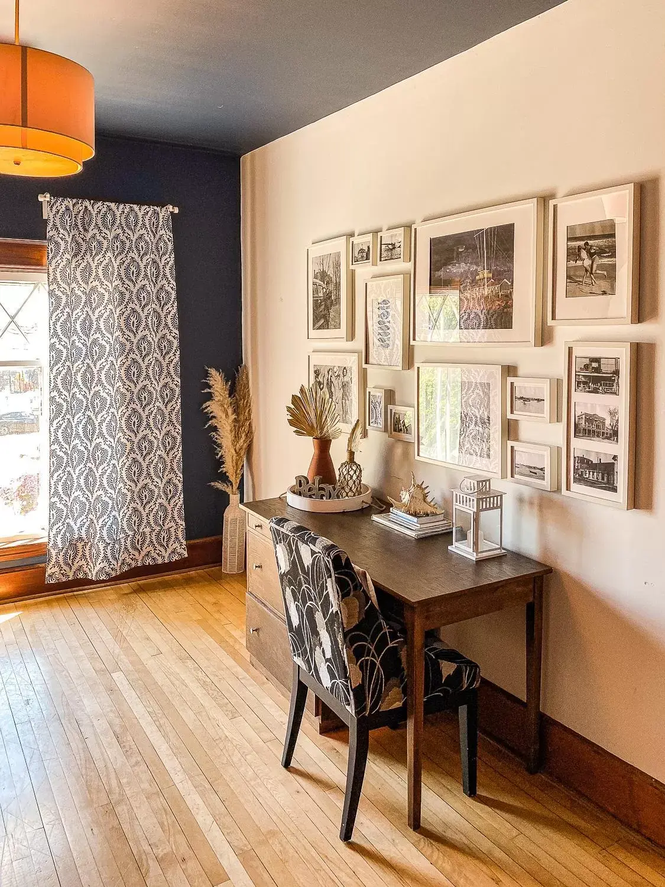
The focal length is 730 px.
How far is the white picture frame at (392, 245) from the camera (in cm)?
309.0
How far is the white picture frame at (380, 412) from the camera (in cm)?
329.7
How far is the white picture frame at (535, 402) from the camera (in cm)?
245.3
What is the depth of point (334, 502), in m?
3.129
